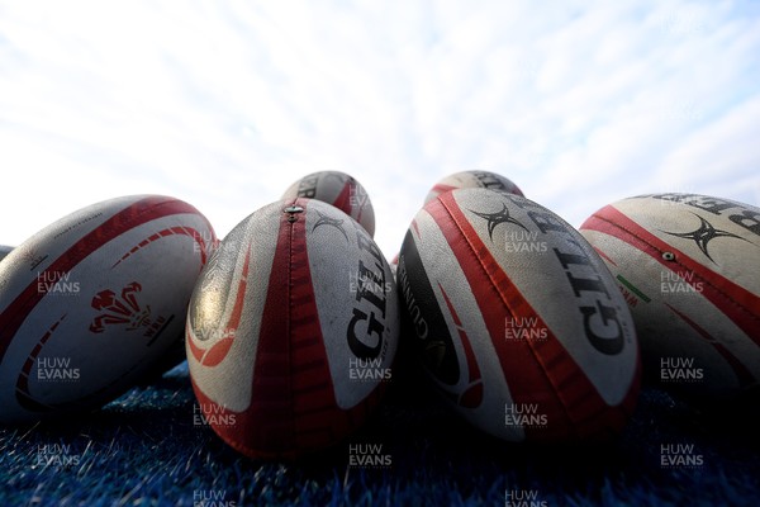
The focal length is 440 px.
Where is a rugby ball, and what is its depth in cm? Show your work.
Position in the image: (293, 330)
Opposite edges: (265, 456), (318, 200)
Apparent span = sqrt((318 - 265)^2 + (456 - 200)^2) = 261 px
Physical span ≈ 23.5 cm
Depth = focal length * physical span / apparent span = 440 * 23.5 / 261 = 39.6 cm
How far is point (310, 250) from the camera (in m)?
0.432
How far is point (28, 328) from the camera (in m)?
0.475
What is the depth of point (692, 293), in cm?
45.7
